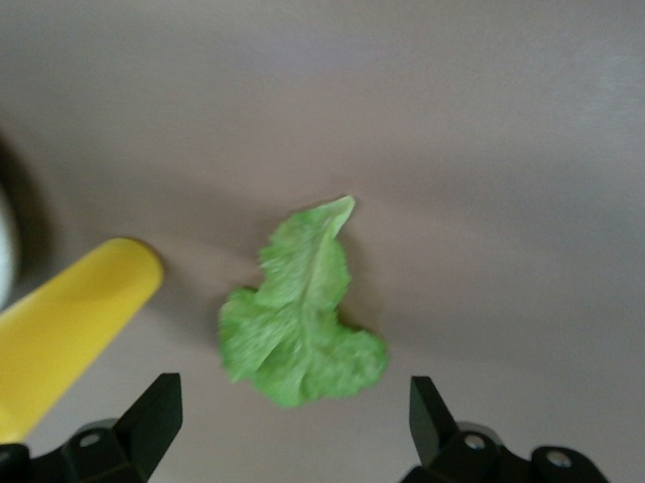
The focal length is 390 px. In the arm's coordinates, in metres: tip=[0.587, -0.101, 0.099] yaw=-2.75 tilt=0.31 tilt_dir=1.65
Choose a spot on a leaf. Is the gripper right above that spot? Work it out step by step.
Leaf: pixel (285, 342)
Spot straight below the gripper: (319, 282)
Error right in the image ≈ -0.027 m
Error up in the image ≈ -0.054 m
Image right, in the arm's axes = (cos(yaw), sin(yaw)) = (cos(-2.75), sin(-2.75)) = (-0.924, -0.382)
Image up, in the arm's axes = (-sin(yaw), cos(yaw)) = (0.382, -0.924)
Move = error right × image right + error up × image up = -0.027 × (-0.924, -0.382) + (-0.054) × (0.382, -0.924) = (0.004, 0.060) m
New position = tip + move = (0.587, -0.101) + (0.004, 0.060) = (0.591, -0.041) m
Distance to move = √(0.004² + 0.060²) = 0.060 m
Lined up (within 0.02 m)? 0.060 ≥ 0.02, so no
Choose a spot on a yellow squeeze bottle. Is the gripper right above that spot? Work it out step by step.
Yellow squeeze bottle: pixel (56, 329)
Spot straight below the gripper: (319, 282)
Error right in the image ≈ -0.121 m
Error up in the image ≈ 0.008 m (measured parallel to the ground, though from here the point appears below the landing spot)
Image right, in the arm's axes = (cos(yaw), sin(yaw)) = (cos(-2.75), sin(-2.75)) = (-0.924, -0.382)
Image up, in the arm's axes = (-sin(yaw), cos(yaw)) = (0.382, -0.924)
Move = error right × image right + error up × image up = -0.121 × (-0.924, -0.382) + 0.008 × (0.382, -0.924) = (0.115, 0.039) m
New position = tip + move = (0.587, -0.101) + (0.115, 0.039) = (0.702, -0.062) m
Distance to move = √(0.115² + 0.039²) = 0.121 m
Lined up (within 0.02 m)? 0.121 ≥ 0.02, so no
